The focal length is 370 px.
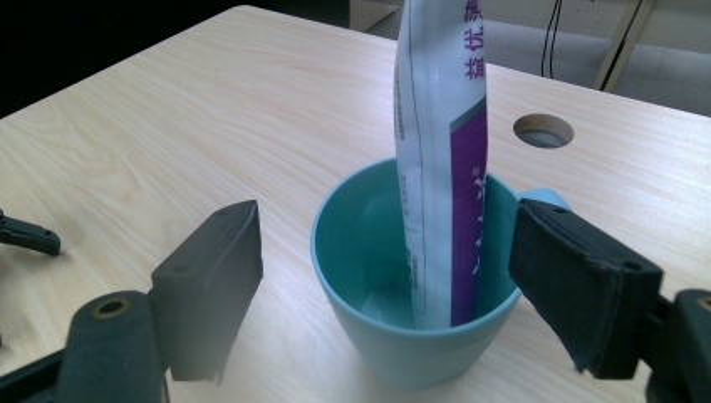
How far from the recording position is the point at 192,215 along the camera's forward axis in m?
0.305

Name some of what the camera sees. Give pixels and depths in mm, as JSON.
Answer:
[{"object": "teal cup", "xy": [373, 267], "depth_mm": 217}]

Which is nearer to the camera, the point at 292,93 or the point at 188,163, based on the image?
the point at 188,163

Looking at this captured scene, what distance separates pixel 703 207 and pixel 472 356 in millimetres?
225

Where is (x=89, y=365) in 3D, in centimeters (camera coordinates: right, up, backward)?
(-3.7, -2.3, -5.0)

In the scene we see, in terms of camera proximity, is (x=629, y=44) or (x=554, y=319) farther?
(x=629, y=44)

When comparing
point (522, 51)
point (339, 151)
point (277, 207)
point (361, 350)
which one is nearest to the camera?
point (361, 350)

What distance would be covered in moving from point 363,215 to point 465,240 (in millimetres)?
53

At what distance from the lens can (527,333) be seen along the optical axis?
0.209m

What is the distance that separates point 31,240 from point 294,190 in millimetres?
203

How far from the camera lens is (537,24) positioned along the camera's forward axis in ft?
4.305

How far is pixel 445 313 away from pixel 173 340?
0.131 m

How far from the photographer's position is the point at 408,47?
13.7cm

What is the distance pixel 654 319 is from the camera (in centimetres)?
6.4

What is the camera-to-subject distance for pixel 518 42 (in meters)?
1.404

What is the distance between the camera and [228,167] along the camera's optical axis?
0.342 m

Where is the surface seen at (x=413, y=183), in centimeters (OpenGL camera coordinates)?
(2.5, 0.7, -15.8)

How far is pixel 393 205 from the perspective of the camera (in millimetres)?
191
